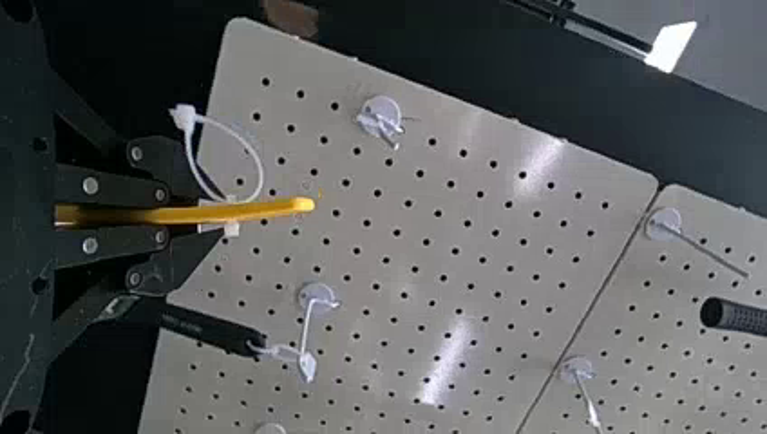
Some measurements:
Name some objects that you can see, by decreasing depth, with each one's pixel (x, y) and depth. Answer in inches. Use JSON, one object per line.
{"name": "white pegboard", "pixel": [657, 369], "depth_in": 16.6}
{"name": "white pegboard hook", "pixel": [576, 369], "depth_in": 16.2}
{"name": "white pegboard hook", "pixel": [666, 223], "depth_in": 14.4}
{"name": "white pegboard", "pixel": [462, 246], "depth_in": 14.4}
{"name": "white pegboard hook", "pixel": [380, 116], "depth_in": 12.7}
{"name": "black handled tool", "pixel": [236, 339], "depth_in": 11.3}

